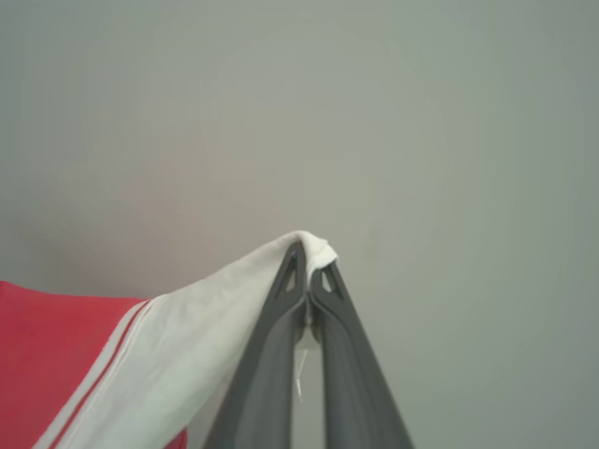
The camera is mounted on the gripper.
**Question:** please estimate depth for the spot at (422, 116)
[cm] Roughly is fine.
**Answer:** approx. 28 cm

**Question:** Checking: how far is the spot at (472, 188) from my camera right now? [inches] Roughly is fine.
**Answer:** approx. 11 in

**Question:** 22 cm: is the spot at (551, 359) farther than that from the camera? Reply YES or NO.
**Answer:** YES

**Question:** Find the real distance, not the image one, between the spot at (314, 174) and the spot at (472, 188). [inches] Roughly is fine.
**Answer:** approx. 6 in

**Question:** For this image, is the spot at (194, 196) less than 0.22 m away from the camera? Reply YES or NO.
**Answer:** NO

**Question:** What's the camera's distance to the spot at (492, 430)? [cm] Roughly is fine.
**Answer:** approx. 29 cm

